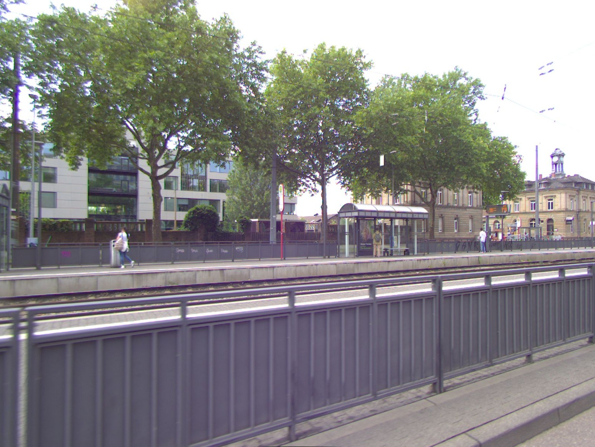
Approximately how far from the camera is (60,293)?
9.93 m

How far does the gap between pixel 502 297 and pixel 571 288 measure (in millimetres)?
1338

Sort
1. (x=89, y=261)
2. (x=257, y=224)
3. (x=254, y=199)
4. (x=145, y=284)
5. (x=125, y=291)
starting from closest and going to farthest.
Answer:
(x=125, y=291), (x=145, y=284), (x=89, y=261), (x=257, y=224), (x=254, y=199)

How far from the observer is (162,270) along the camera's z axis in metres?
12.2

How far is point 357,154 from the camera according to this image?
31.9 m

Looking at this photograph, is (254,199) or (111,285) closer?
(111,285)

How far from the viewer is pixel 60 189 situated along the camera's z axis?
5857 cm

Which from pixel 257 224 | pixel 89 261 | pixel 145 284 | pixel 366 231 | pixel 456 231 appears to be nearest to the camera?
pixel 145 284

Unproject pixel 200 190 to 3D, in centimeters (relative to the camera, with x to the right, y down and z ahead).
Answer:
(-1849, -599, 6995)

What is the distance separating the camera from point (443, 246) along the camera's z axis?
25.9 meters

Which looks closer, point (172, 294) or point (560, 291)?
point (560, 291)

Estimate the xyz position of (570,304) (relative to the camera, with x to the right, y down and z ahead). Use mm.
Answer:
(3211, 917, 4274)

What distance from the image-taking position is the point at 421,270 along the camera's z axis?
16960 mm

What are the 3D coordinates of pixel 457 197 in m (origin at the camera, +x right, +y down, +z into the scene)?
(24.33, -3.71, 55.39)

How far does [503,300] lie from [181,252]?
49.3 feet

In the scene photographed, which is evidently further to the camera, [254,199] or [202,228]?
[254,199]

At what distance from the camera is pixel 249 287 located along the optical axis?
11176 mm

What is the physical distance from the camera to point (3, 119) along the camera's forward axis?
22.4 meters

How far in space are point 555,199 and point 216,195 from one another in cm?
6691

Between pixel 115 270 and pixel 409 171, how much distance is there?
28339 mm

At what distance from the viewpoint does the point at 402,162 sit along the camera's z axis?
115ft

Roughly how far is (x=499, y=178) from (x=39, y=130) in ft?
128

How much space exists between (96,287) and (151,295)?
2592mm
